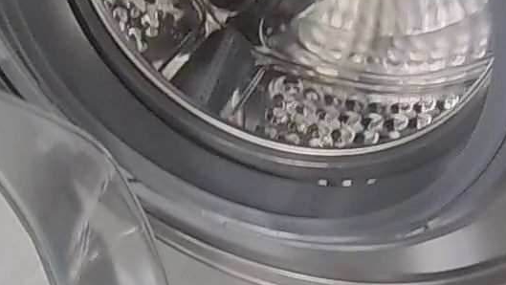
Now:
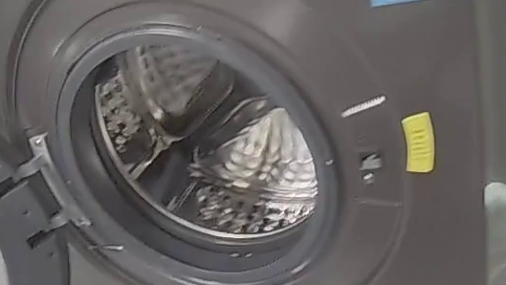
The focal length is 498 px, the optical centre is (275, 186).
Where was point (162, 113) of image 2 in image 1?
out of view
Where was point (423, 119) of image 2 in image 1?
out of view
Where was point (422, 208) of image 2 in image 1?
out of view
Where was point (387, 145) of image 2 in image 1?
out of view
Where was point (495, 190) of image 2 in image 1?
out of view
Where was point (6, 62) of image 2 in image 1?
out of view
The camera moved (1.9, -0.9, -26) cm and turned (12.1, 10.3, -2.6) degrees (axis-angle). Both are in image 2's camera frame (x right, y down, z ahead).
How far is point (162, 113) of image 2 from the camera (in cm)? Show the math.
In image 1: out of view, so can't triangulate
Depth: about 86.3 cm
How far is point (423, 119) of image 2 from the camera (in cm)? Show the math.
In image 1: out of view, so can't triangulate
Depth: about 40.0 cm
